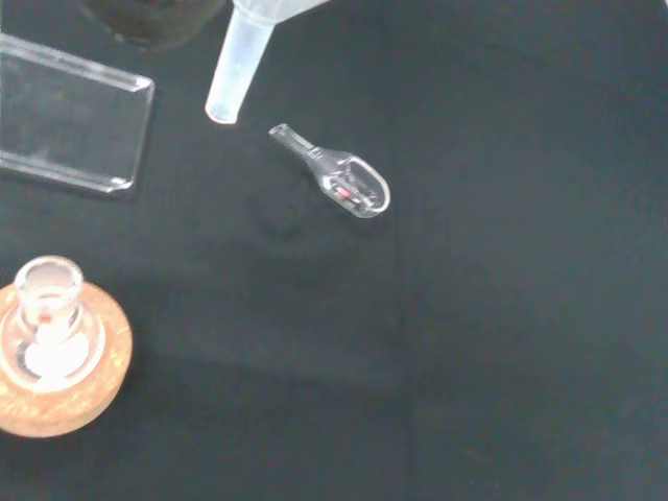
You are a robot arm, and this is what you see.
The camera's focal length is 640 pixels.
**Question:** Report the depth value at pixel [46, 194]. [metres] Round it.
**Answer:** Around 0.40 metres.

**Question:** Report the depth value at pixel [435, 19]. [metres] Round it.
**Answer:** Around 0.67 metres.

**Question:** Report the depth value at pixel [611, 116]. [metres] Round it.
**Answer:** Around 0.72 metres.

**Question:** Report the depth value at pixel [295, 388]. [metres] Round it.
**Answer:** Around 0.40 metres.

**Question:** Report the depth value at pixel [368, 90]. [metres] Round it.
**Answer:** Around 0.57 metres.

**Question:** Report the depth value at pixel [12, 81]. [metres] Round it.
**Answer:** Around 0.43 metres.

